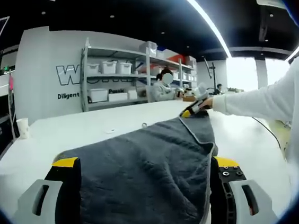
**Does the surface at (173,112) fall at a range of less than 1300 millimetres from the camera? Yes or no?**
Yes.

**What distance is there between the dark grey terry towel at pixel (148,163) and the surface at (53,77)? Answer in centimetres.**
263.8 centimetres.

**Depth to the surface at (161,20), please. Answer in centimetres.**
211.4 centimetres.

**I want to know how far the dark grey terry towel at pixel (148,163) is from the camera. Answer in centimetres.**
22.0 centimetres.

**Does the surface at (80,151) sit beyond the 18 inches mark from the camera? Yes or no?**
No.

